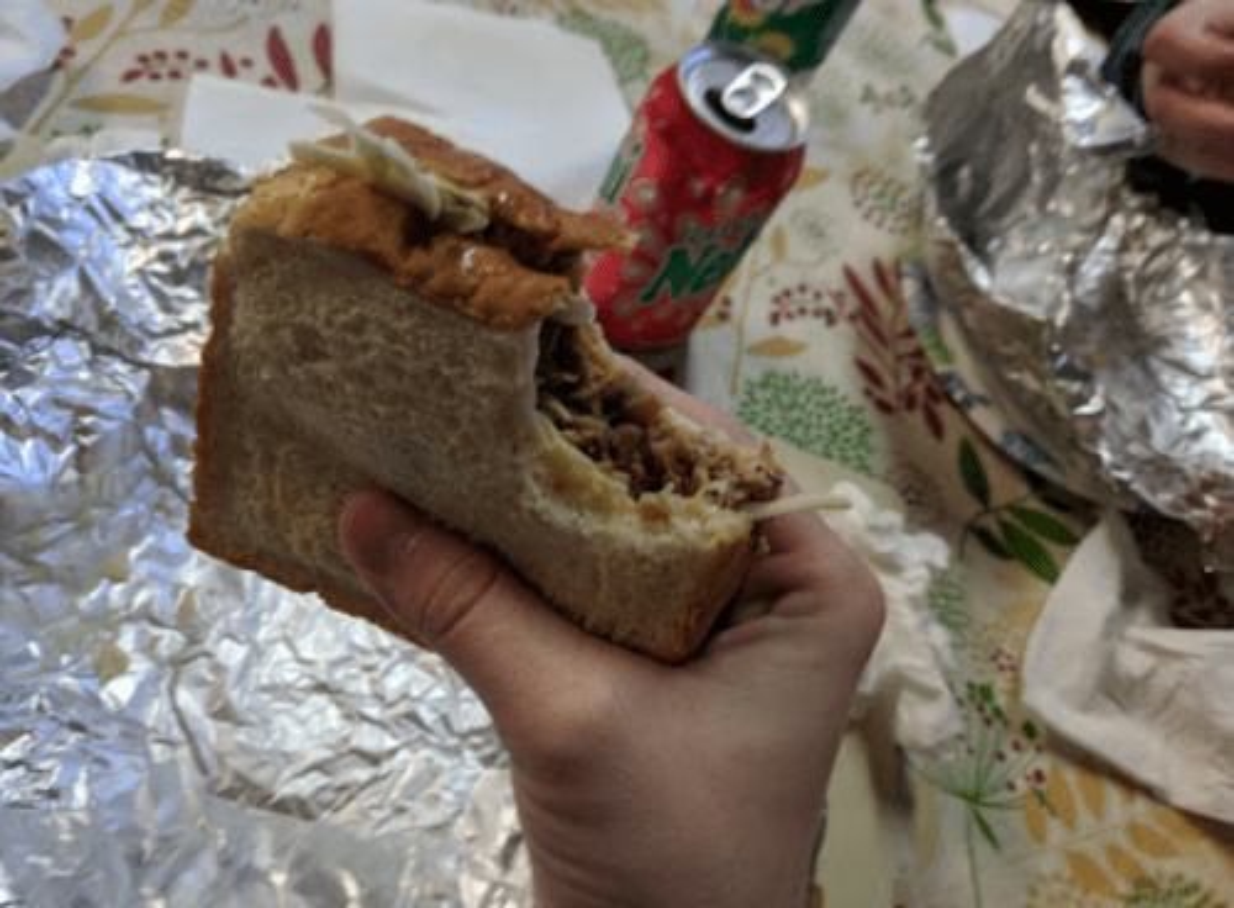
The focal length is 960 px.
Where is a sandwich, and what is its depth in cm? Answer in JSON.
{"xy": [455, 396], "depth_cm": 19.4}
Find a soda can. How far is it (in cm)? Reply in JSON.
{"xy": [694, 191], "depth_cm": 29.7}
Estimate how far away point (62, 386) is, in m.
0.31
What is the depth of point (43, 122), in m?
0.37
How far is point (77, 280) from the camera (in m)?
0.32
